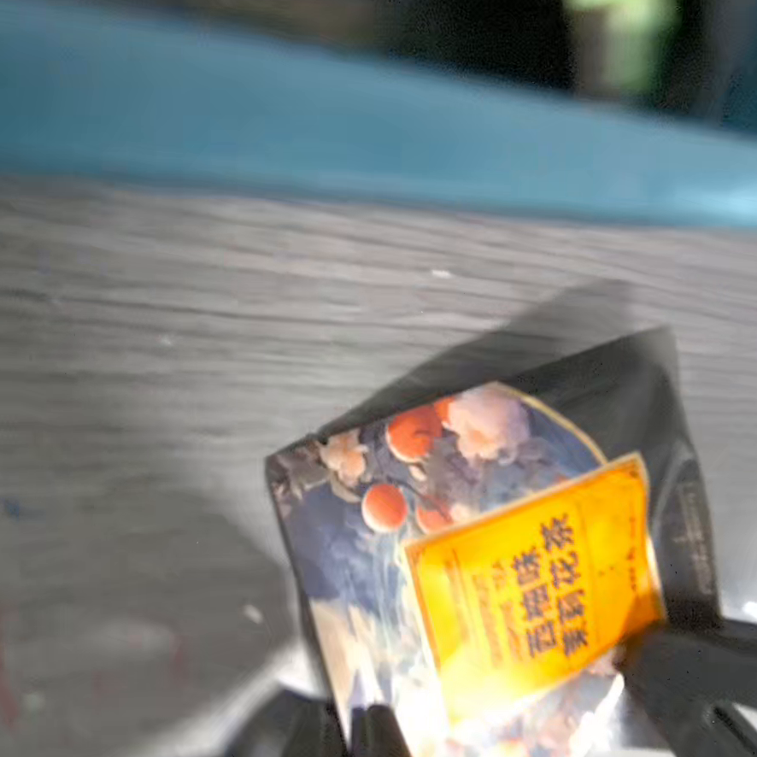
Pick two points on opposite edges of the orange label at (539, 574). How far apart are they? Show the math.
Physical size ≈ 3.3 cm
Opposite edges: (511, 504), (579, 671)
Apparent size = √((579 − 511)² + (671 − 504)²) = 180 px
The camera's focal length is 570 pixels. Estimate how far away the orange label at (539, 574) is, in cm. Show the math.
Distance from the camera = focal length × physical size ÷ apparent size = 570 × 3.3 ÷ 180 = 10.4 cm
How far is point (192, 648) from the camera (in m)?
0.099
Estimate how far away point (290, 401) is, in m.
0.099
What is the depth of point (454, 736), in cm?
9.8
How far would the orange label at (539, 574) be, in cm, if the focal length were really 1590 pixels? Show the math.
Distance from the camera = focal length × physical size ÷ apparent size = 1590 × 3.3 ÷ 180 = 29.1 cm
